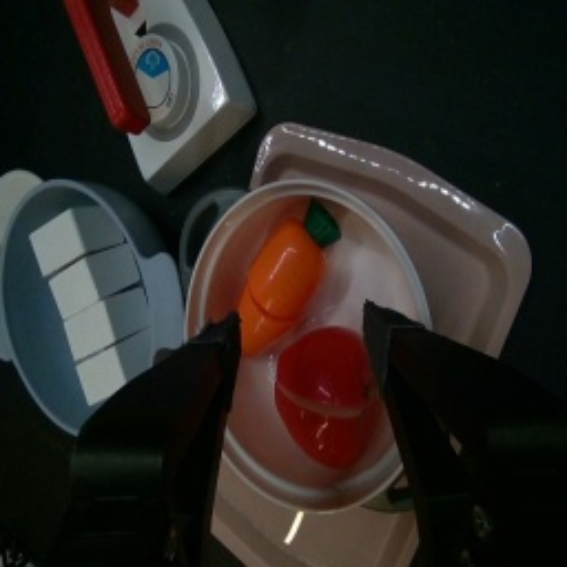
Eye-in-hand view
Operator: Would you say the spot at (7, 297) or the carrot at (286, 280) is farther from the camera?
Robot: The spot at (7, 297)
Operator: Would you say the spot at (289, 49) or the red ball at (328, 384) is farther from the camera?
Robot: The spot at (289, 49)
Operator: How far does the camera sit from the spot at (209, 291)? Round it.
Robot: 19 cm
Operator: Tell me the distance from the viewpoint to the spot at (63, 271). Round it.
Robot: 22 cm
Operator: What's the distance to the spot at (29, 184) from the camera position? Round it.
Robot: 29 cm
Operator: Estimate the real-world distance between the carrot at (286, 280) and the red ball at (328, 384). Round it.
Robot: 5 cm
